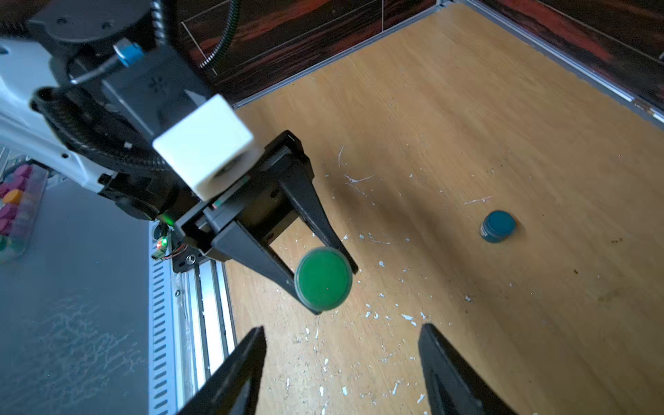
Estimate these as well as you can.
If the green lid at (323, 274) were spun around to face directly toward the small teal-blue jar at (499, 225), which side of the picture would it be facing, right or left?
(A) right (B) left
(A) right

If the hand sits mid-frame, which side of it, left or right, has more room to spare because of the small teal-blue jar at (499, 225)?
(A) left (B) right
(A) left

